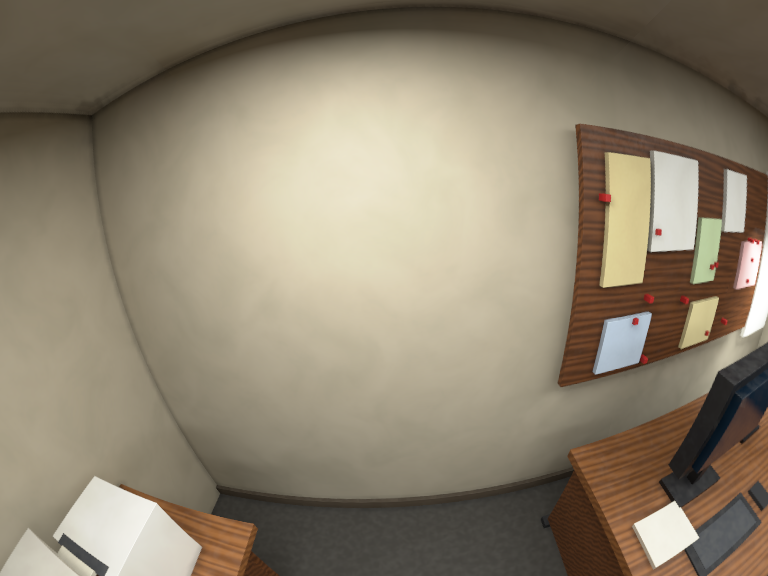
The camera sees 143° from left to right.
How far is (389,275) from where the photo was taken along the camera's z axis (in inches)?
49.03

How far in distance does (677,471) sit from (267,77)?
2.263m

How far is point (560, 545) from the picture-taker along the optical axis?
3.845 ft

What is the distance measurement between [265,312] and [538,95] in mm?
1511

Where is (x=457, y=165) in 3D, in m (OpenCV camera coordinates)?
(0.282, -0.470, 1.089)

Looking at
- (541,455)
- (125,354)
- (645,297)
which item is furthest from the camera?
(541,455)

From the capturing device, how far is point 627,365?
125.1 cm

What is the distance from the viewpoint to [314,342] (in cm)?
136.0

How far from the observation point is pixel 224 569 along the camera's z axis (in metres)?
0.706

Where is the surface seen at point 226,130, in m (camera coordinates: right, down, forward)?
(-0.654, -0.654, 1.041)

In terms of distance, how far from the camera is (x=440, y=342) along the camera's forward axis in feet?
4.420

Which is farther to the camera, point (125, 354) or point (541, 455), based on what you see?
point (541, 455)

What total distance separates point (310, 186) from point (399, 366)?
88.2 cm

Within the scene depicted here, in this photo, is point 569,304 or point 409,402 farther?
point 409,402

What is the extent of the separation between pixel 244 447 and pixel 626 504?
2153 millimetres

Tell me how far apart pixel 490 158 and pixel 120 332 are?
2073mm

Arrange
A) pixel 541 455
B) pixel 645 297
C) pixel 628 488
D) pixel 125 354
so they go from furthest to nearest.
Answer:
pixel 541 455 → pixel 125 354 → pixel 645 297 → pixel 628 488

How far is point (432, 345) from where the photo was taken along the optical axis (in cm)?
135.3

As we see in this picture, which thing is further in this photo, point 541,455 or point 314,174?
point 541,455

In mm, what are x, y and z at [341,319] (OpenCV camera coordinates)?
(-184, 137, 1317)

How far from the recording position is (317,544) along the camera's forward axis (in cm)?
151.3

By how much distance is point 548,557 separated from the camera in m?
1.180

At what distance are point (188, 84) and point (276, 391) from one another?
156.3 cm
